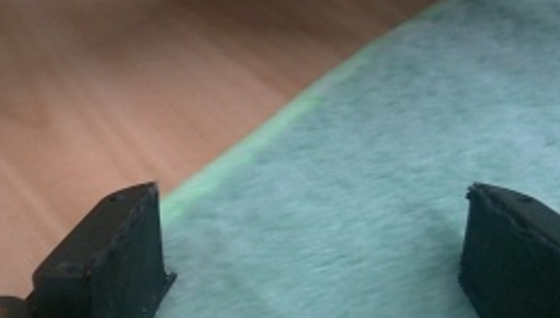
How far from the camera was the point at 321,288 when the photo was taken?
0.10 metres

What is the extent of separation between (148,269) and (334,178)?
0.06 metres

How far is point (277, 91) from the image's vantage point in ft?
0.45

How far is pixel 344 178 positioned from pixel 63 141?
75 millimetres

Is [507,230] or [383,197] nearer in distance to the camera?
[507,230]

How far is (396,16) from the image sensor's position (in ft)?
0.51

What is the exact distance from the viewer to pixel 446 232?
11.2 centimetres

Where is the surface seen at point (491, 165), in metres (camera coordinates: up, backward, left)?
(-0.002, -0.123, -0.055)

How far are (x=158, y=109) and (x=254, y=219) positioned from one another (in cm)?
4.4

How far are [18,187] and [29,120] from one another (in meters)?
0.02

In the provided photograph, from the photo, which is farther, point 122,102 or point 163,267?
point 122,102

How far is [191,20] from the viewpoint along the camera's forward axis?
5.98 inches

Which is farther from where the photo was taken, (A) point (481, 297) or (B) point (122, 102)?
(B) point (122, 102)

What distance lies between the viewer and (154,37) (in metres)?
0.15

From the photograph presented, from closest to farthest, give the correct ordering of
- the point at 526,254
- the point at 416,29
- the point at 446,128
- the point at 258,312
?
the point at 526,254 → the point at 258,312 → the point at 446,128 → the point at 416,29

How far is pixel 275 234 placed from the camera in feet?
0.36

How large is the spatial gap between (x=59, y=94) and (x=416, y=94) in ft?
0.34

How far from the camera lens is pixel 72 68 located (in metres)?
0.14

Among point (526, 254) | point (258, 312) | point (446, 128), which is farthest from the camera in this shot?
point (446, 128)

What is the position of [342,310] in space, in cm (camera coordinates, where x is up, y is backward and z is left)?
(-3.3, -10.1, -1.4)

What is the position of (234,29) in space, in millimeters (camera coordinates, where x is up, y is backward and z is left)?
(41, -150, 14)

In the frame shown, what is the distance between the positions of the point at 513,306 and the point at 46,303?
0.07 meters

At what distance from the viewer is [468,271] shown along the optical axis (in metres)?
0.10
